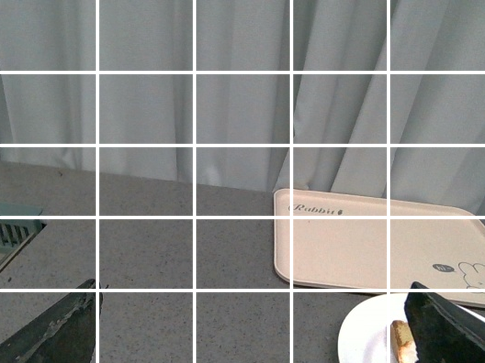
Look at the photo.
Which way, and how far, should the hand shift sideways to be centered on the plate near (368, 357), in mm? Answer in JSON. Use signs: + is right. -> {"right_mm": 155}
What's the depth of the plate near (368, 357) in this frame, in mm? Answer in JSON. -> {"answer_mm": 396}
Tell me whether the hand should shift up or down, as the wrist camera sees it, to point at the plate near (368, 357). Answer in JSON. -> {"answer": "down"}
